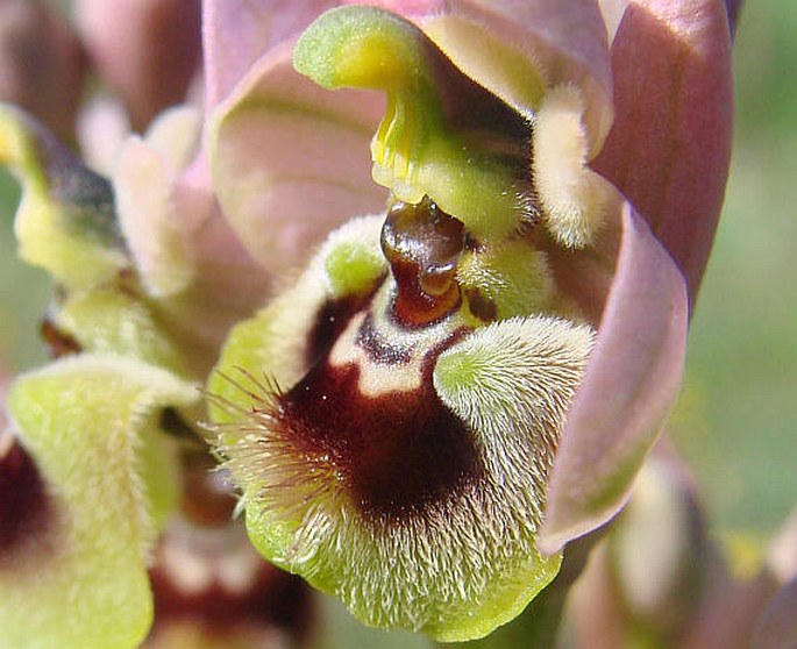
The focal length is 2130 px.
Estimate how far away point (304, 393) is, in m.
0.06
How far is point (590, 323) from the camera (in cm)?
5.7
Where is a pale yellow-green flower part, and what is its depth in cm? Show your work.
Location: (456, 530)
Edge pixels: (264, 311), (536, 593)
Span in pixels = √((536 − 264)² + (593 − 311)²) = 392 px
Physical span ≈ 1.1 cm
Depth = focal length × physical span ÷ span in pixels = 2130 × 1.1 ÷ 392 = 6.0 cm
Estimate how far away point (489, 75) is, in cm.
5.5
